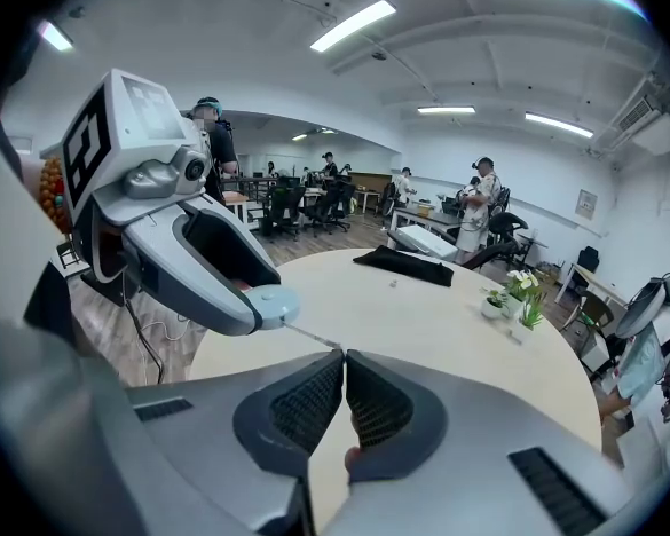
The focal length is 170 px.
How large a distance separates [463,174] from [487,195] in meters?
2.910

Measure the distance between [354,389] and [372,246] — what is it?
116.34 inches

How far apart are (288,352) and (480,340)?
1.377 ft

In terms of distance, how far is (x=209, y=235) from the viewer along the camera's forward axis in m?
0.132

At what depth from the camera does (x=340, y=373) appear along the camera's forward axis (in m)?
0.098

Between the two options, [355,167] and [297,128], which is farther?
[355,167]

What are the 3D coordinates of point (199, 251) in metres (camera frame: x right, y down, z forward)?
(-0.117, -0.014, 0.130)

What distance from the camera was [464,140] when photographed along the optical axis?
307.1 centimetres

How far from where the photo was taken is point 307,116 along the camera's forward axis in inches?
104.12

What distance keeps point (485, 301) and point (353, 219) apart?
4565mm

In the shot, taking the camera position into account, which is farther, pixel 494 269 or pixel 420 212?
pixel 494 269

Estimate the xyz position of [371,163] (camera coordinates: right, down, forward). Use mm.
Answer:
(1141, -3362, 4976)

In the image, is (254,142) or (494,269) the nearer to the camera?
(494,269)

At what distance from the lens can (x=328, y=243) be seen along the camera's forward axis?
2.939 metres

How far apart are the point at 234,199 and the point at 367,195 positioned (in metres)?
4.287

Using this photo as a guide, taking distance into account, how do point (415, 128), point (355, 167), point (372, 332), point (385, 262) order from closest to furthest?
point (372, 332) < point (385, 262) < point (415, 128) < point (355, 167)

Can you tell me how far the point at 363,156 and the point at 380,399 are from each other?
6.114 m

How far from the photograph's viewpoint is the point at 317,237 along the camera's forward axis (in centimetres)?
315.4

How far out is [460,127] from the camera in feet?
9.835

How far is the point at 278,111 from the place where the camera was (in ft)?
7.709

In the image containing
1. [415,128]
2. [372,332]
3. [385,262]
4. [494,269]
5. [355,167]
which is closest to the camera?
[372,332]

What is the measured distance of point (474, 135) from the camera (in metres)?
2.847

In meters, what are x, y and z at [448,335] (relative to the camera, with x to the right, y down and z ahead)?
(0.254, 0.153, 0.332)
